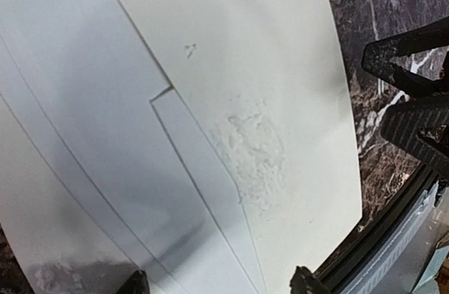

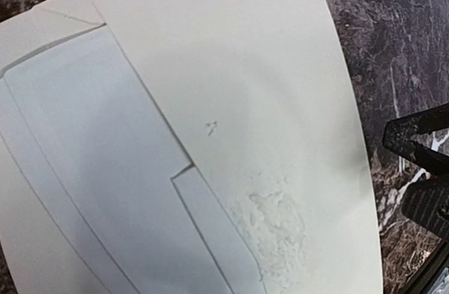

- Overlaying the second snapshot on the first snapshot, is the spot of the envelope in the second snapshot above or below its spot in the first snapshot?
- Below
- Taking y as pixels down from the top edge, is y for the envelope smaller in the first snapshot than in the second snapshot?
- Yes
